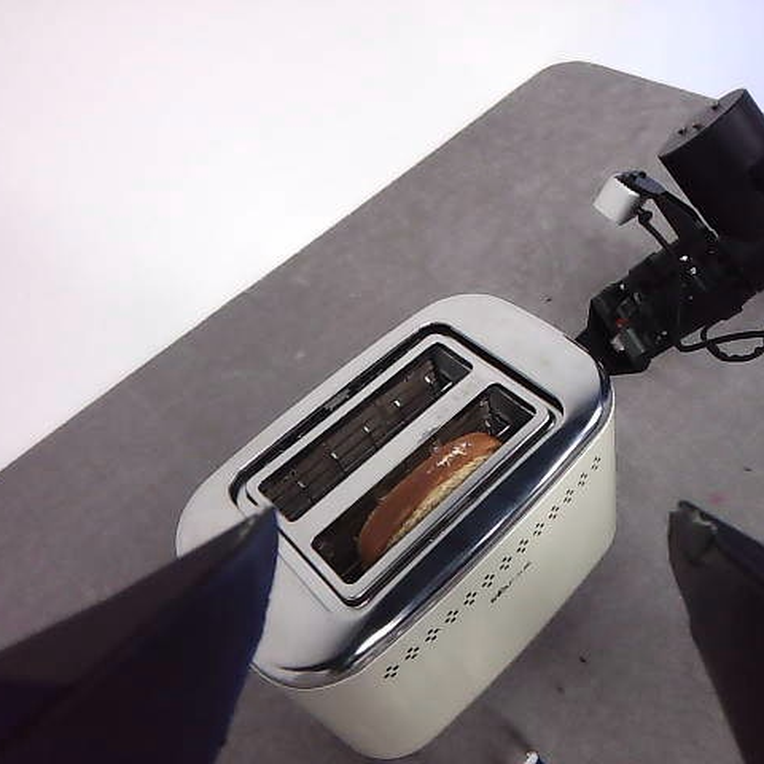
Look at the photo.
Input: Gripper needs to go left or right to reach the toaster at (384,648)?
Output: The toaster at (384,648)? left.
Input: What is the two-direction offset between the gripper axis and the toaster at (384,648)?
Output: It's 4.4 cm to the left and 17.1 cm down.
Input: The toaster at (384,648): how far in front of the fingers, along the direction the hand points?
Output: The toaster at (384,648): 16.7 cm.
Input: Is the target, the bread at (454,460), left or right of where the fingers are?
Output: Left, as far as I can tell.
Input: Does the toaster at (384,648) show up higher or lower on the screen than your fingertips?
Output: In the photo, the toaster at (384,648) appears lower than the fingertips.
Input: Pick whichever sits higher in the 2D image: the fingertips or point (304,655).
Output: The fingertips are higher in the 2D image.
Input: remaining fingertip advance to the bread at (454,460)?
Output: 24.7 cm.
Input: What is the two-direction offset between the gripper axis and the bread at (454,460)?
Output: The in-plane displacement from the gripper axis to the bread at (454,460) amounts to 1.2 cm to the left and 11.0 cm down.
